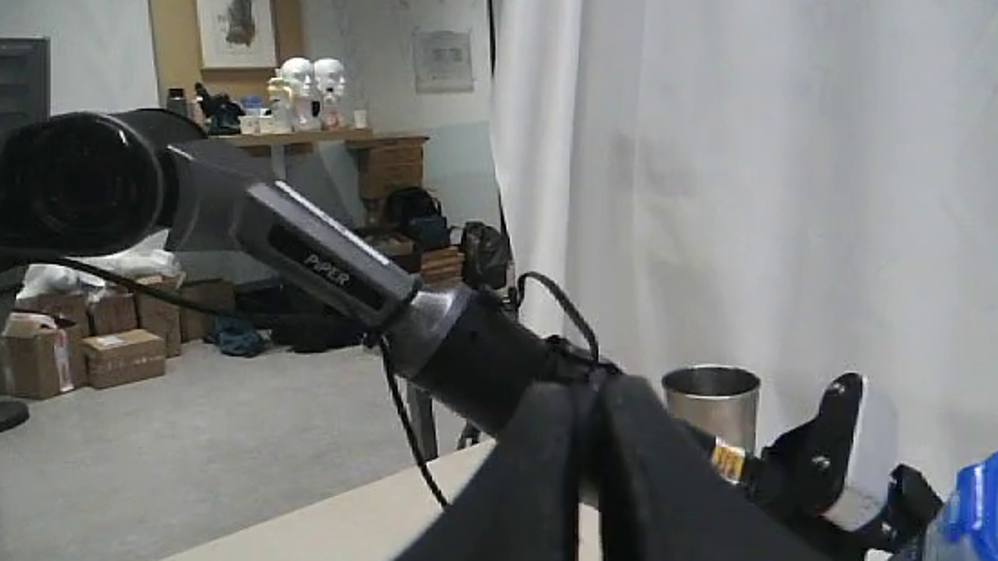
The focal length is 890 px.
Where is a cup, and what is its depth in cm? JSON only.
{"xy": [713, 399], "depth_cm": 72.7}
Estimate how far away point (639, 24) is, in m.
0.94
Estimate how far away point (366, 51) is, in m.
4.58
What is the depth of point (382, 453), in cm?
302.3
